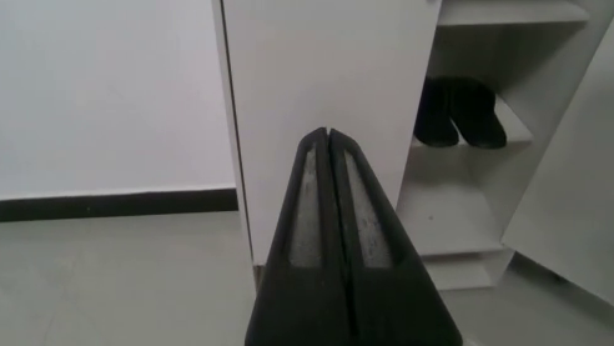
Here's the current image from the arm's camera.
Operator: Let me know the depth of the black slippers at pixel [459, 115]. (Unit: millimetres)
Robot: 732 mm.
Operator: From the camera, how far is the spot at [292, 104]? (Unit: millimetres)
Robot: 525 mm.
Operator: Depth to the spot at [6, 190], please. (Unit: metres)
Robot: 0.93 m.
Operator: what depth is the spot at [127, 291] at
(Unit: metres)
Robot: 0.87 m.
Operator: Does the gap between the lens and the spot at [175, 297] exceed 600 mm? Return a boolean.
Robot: True
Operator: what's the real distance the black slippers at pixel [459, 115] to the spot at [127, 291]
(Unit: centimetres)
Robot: 75 cm.
